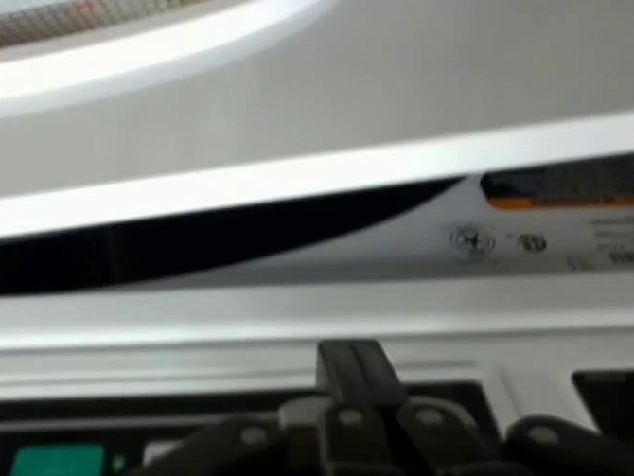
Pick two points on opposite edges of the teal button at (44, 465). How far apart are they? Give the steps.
Actual size ~ 2.5 cm
Opposite edges: (11, 467), (105, 464)
Apparent size = sqrt((105 - 11)**2 + (467 - 464)**2) = 94 px
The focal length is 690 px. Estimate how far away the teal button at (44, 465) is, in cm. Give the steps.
Distance = focal length * actual size / apparent size = 690 * 2.5 / 94 = 18.4 cm
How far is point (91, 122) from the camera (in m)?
0.26
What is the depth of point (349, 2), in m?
0.33
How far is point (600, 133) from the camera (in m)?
0.21
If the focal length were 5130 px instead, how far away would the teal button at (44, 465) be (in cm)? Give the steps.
Distance = focal length * actual size / apparent size = 5130 * 2.5 / 94 = 136.4 cm
